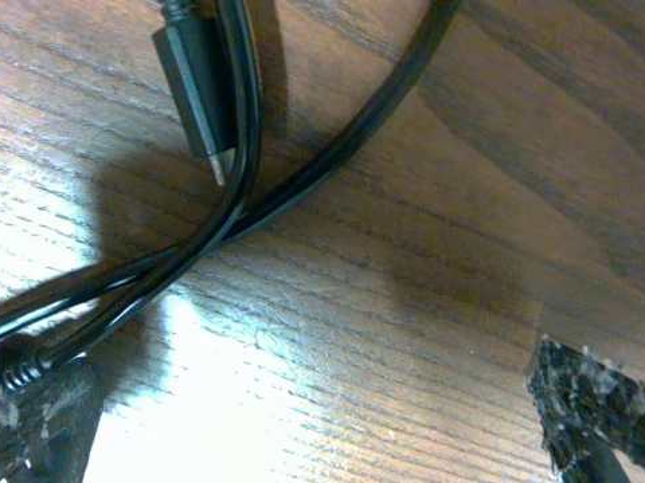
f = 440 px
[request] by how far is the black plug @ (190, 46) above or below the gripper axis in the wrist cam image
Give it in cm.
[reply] 7 cm up
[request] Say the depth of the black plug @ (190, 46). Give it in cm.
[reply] Approx. 7 cm
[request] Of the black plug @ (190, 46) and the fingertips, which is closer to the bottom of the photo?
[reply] The fingertips
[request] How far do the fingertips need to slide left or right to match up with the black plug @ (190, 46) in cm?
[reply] 2 cm to the left
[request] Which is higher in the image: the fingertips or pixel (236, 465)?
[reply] The fingertips
